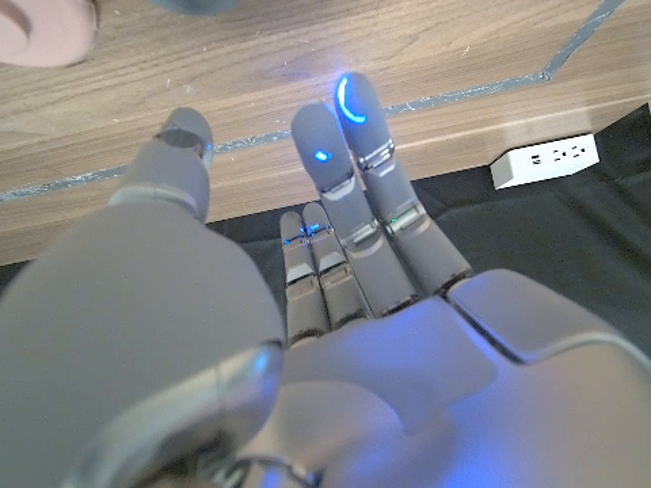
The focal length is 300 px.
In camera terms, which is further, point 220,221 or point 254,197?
point 220,221

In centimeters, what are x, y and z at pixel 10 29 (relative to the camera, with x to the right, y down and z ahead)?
(-13.1, -8.3, 13.8)

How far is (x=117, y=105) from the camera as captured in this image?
0.232 metres

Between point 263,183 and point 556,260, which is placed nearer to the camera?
point 263,183

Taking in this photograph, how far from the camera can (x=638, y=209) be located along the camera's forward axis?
18.38 inches

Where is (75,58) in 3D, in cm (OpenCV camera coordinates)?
(-12.9, -8.8, 16.9)

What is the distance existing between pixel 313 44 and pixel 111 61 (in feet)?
0.403

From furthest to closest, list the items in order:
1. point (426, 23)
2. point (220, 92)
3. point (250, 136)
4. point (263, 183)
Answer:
point (263, 183), point (250, 136), point (220, 92), point (426, 23)

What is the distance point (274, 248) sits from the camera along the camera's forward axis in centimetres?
56.7

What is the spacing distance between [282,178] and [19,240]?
0.403 m

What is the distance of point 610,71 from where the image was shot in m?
0.295

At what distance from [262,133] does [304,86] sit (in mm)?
76

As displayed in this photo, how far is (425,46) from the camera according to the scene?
22.1 centimetres

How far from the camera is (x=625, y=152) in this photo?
472 mm

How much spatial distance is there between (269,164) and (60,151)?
0.613ft

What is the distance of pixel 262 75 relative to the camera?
224 millimetres

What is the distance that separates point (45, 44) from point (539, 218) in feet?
2.059

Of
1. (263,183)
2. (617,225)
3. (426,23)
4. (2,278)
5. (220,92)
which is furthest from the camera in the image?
(2,278)

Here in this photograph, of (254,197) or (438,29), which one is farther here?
(254,197)

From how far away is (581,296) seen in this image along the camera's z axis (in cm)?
48.0

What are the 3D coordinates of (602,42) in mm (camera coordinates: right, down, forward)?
(236, -158, 247)

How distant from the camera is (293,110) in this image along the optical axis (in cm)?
27.4

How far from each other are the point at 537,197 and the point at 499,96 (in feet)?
0.975
